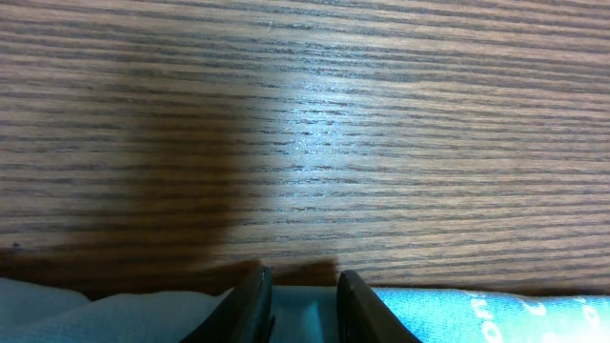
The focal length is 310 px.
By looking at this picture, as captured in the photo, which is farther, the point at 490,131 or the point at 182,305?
the point at 490,131

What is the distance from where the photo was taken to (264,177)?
96mm

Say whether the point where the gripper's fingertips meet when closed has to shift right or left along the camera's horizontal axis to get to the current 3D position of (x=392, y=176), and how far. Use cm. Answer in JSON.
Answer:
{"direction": "right", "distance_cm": 3.0}

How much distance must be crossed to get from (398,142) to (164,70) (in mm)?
76

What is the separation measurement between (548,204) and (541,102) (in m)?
0.040

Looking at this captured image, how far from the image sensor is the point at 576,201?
12.2 cm

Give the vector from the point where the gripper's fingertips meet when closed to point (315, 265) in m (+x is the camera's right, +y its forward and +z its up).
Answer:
(0.004, 0.007, 0.003)

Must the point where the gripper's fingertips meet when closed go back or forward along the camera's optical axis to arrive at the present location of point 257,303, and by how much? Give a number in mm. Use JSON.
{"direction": "back", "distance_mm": 21}

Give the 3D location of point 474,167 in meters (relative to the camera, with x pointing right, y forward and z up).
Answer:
(0.061, 0.111, 0.002)

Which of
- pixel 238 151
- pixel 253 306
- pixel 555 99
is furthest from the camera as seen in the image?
pixel 555 99

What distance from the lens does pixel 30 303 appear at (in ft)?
0.266

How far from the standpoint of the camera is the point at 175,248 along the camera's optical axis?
9.3 centimetres

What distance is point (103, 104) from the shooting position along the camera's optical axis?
85 mm

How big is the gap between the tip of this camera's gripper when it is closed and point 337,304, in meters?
0.014

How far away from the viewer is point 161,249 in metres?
0.092

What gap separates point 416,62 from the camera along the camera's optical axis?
10.3 centimetres

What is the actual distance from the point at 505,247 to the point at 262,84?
0.354 ft

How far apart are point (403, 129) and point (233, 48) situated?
60 millimetres

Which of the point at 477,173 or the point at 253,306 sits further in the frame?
the point at 477,173

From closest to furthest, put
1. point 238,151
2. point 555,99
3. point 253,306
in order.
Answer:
point 253,306
point 238,151
point 555,99

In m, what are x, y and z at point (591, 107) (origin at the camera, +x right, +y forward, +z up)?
(0.111, 0.119, 0.025)

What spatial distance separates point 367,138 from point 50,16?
0.095m

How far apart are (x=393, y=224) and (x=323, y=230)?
25 millimetres

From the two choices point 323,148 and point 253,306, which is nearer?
point 253,306

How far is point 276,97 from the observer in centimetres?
9.5

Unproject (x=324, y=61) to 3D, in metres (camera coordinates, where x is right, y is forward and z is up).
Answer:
(0.006, 0.097, 0.035)

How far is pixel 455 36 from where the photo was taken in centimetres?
10.5
